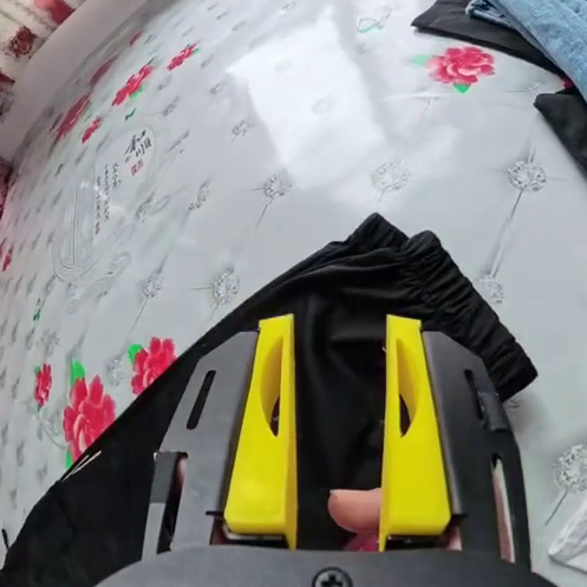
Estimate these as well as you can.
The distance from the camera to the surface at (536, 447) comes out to 16.5 cm.
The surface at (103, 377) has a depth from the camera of 38.8 cm.
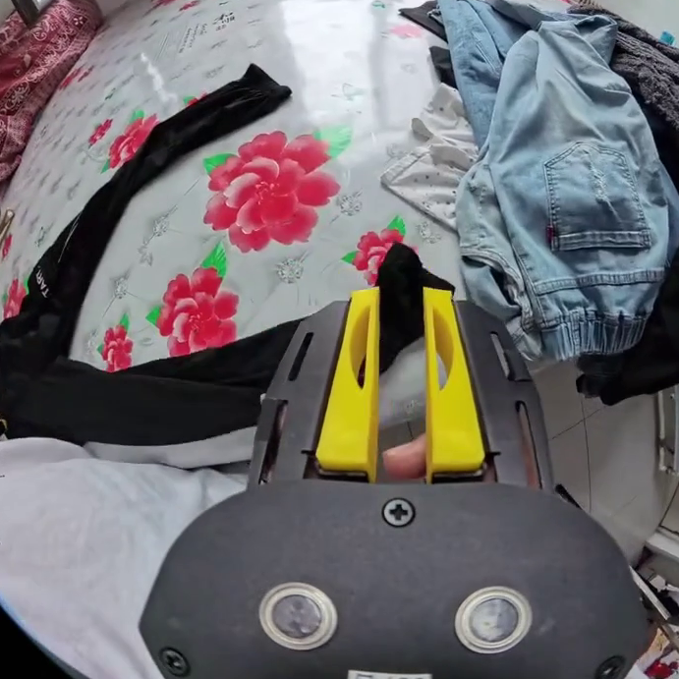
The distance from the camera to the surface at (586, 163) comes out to 20.4 cm.
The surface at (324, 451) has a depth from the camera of 6.7 cm.
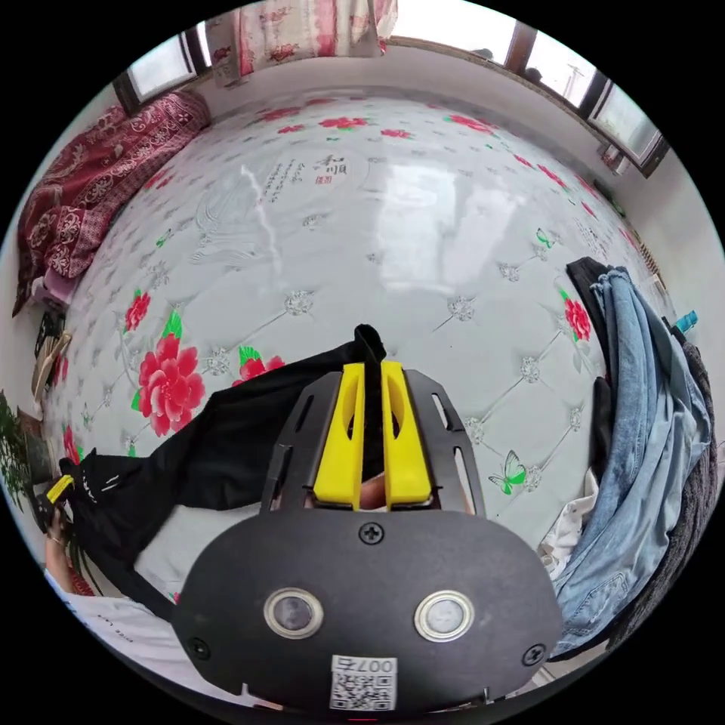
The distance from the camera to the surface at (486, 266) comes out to 24.5 cm.
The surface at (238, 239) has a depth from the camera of 25.0 cm.
